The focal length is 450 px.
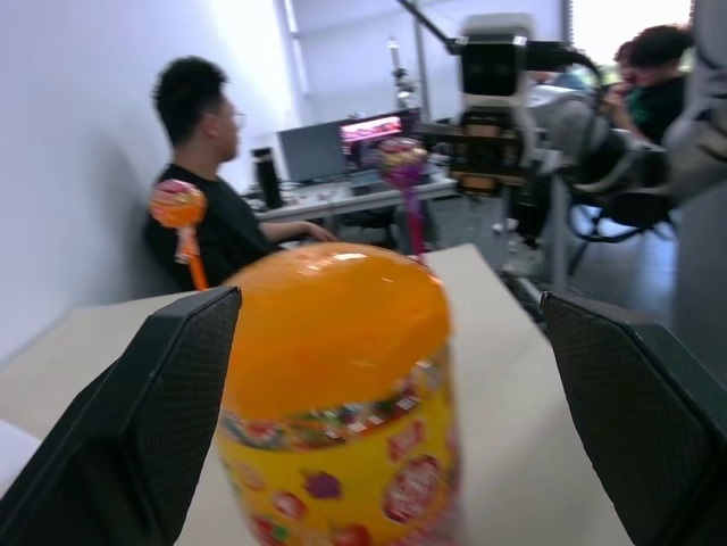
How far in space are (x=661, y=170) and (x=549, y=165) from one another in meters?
0.137

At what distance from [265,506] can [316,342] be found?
0.089m

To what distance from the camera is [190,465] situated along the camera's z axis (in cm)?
7.4

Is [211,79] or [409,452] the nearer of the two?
[409,452]

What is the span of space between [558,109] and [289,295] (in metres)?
0.305

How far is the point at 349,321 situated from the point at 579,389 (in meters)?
0.115

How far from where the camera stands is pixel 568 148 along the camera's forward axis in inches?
15.40

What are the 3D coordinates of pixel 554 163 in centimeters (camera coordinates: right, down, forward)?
(16.1, -9.3, 37.3)

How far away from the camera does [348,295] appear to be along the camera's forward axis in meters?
0.203

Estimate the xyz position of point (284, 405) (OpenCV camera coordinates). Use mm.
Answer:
(-32, 54, 185)

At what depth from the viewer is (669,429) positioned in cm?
6.2

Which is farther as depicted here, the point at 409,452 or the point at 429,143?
the point at 429,143

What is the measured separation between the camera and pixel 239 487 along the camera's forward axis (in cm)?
21.5

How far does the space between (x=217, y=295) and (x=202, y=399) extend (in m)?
0.023

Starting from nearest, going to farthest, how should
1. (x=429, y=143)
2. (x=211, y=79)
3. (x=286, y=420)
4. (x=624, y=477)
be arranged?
1. (x=624, y=477)
2. (x=286, y=420)
3. (x=429, y=143)
4. (x=211, y=79)

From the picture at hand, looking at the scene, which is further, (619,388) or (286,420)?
(286,420)

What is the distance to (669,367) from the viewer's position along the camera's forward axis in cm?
6.4

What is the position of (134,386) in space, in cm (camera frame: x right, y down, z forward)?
(-3.2, 1.6, 6.2)

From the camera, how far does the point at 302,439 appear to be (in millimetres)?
190

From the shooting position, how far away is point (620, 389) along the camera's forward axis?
7.3 centimetres

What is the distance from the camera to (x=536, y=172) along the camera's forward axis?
13.88 inches

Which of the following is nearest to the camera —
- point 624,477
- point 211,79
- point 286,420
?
point 624,477

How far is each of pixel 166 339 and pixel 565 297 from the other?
0.261 ft
